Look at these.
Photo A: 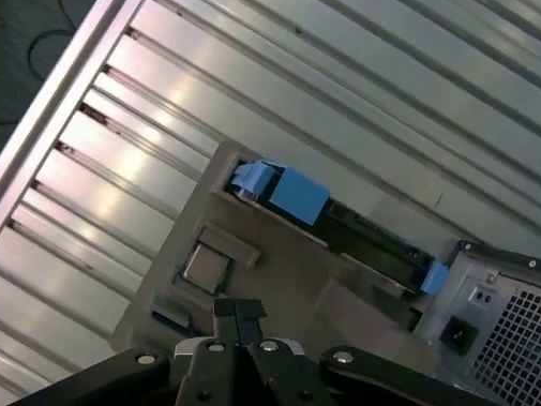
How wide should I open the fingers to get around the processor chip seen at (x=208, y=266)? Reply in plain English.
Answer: 0.034 metres, roughly.
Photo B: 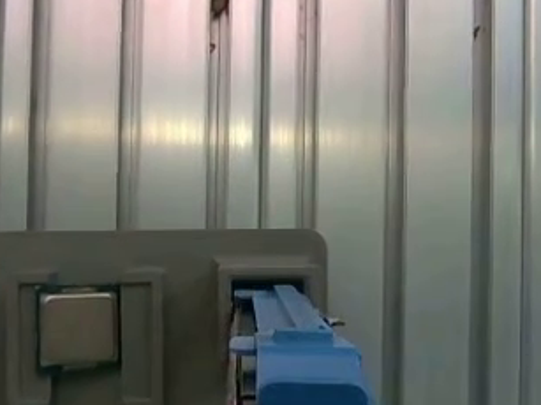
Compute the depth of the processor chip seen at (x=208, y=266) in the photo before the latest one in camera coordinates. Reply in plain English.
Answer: 0.359 metres from the camera.
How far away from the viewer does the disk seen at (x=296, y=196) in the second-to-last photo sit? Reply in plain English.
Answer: 0.220 metres, roughly.
